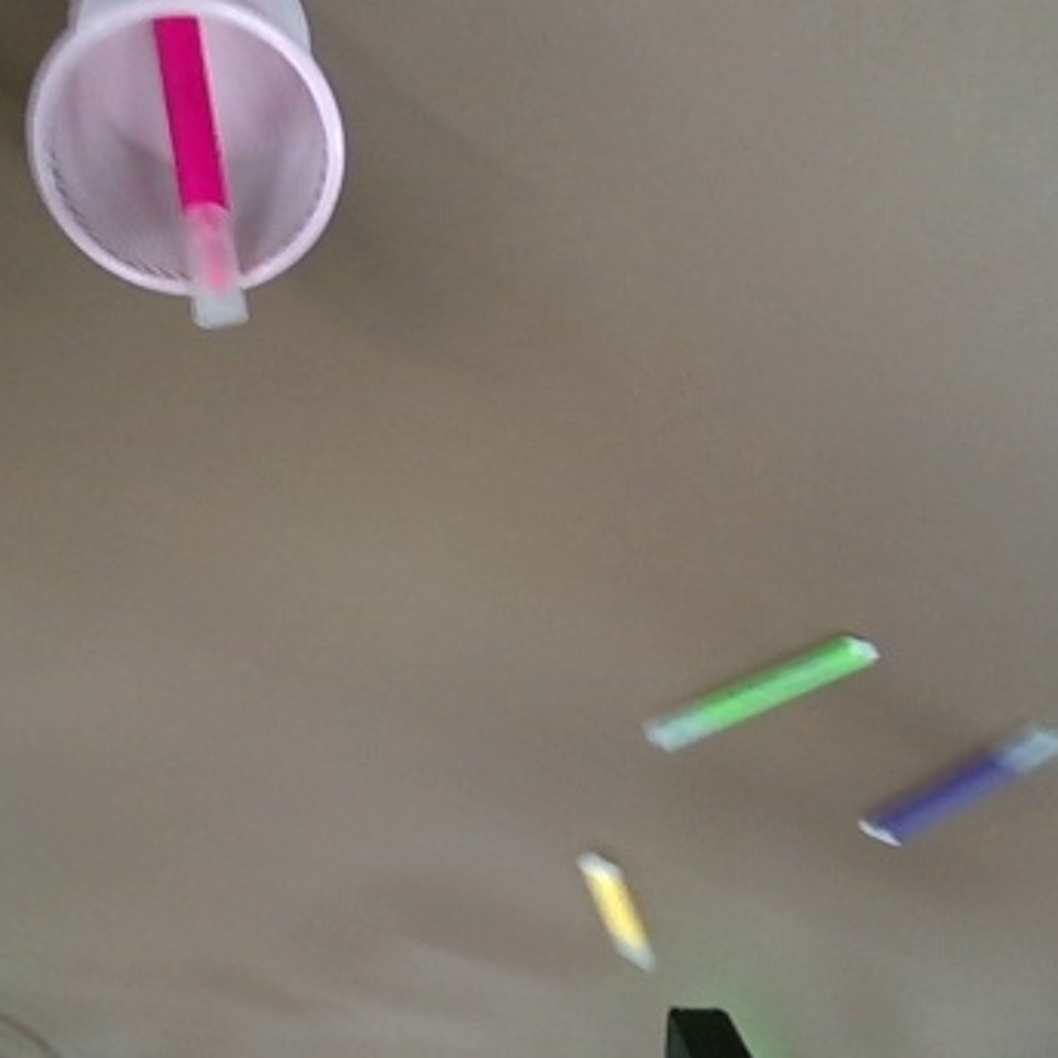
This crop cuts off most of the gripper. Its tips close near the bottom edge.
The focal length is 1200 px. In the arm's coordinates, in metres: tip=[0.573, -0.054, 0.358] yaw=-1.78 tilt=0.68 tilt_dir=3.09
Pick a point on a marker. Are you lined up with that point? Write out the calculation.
Marker: pixel (192, 115)
Spot straight below the gripper: (227, 73)
Gap right in the picture ≈ -0.012 m
Gap up in the picture ≈ 0.006 m (as if seen from straight overhead; perspective puts the point's pixel below the landing spot)
Picture right, in the arm's axes = (cos(yaw), sin(yaw)) = (cos(-1.78), sin(-1.78)) = (-0.208, -0.978)
Picture up, in the arm's axes = (-sin(yaw), cos(yaw)) = (0.978, -0.208)
Move = gap right × picture right + gap up × picture up = -0.012 × (-0.208, -0.978) + 0.006 × (0.978, -0.208) = (0.008, 0.010) m
Target = tip + move = (0.573, -0.054) + (0.008, 0.010) = (0.581, -0.044) m
Distance to move = √(0.008² + 0.010²) = 0.013 m
Lined up (within 0.02 m)? 0.013 < 0.02, so yes
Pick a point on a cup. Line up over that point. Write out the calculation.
Cup: pixel (93, 155)
Spot straight below the gripper: (227, 73)
Gap right in the picture ≈ -0.046 m
Gap up in the picture ≈ -0.008 m
Picture right, in the arm's axes = (cos(yaw), sin(yaw)) = (cos(-1.78), sin(-1.78)) = (-0.208, -0.978)
Picture up, in the arm's axes = (-sin(yaw), cos(yaw)) = (0.978, -0.208)
Move = gap right × picture right + gap up × picture up = -0.046 × (-0.208, -0.978) + (-0.008) × (0.978, -0.208) = (0.002, 0.047) m
Target = tip + move = (0.573, -0.054) + (0.002, 0.047) = (0.575, -0.007) m
Distance to move = √(0.002² + 0.047²) = 0.047 m
Lined up before moving (within 0.02 m)? 0.047 ≥ 0.02, so no
